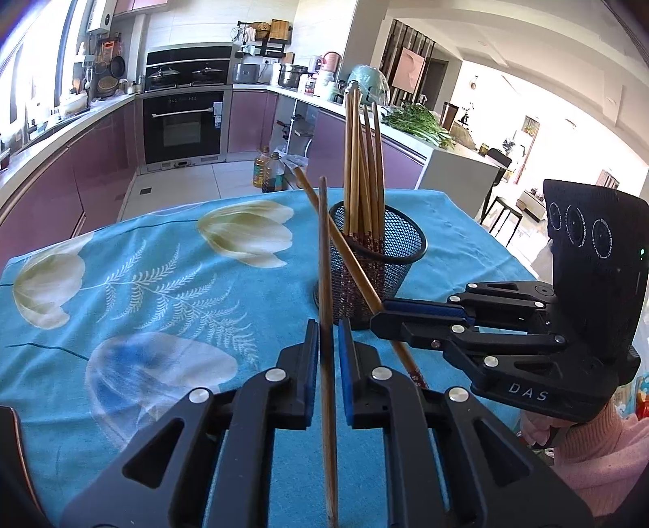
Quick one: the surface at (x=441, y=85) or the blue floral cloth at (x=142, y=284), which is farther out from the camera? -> Out of the blue floral cloth at (x=142, y=284) and the surface at (x=441, y=85), the one further from the camera is the surface at (x=441, y=85).
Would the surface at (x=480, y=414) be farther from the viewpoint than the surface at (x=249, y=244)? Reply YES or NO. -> NO.
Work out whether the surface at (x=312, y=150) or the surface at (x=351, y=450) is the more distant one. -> In this photo, of the surface at (x=312, y=150) and the surface at (x=351, y=450), the more distant one is the surface at (x=312, y=150).
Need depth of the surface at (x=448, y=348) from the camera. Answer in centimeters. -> The surface at (x=448, y=348) appears at a camera distance of 10.9 cm.
